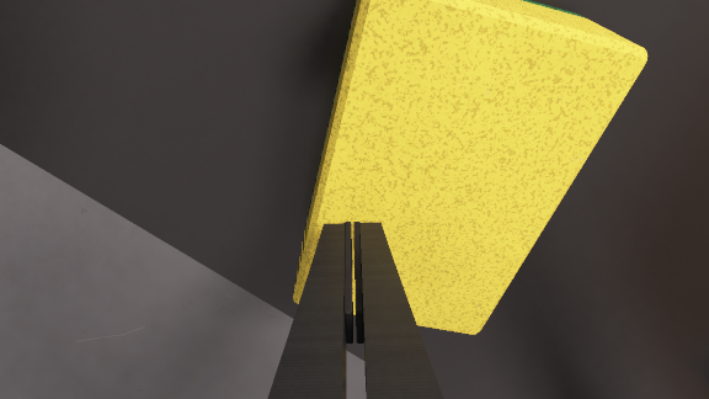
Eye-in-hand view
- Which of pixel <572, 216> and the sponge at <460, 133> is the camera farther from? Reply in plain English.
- Pixel <572, 216> is further.
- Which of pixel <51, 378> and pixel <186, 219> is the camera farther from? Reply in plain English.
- Pixel <51, 378> is further.
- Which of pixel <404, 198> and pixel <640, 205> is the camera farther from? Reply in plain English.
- Pixel <640, 205> is further.
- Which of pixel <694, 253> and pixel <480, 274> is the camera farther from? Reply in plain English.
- Pixel <694, 253> is further.
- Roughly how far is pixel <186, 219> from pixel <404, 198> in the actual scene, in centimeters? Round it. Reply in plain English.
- Approximately 10 cm.
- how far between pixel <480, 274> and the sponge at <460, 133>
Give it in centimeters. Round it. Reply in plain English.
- It comes to 5 cm.
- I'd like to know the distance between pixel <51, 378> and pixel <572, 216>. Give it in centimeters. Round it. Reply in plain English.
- The distance is about 30 cm.
